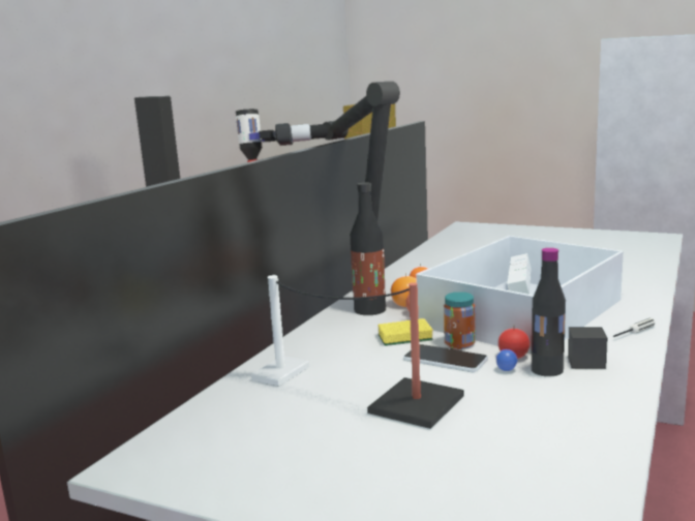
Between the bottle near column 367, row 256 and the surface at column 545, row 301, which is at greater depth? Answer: the bottle near column 367, row 256
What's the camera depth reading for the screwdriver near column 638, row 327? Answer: 142cm
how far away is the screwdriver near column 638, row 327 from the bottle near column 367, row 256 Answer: 60cm
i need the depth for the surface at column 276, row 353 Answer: 133cm
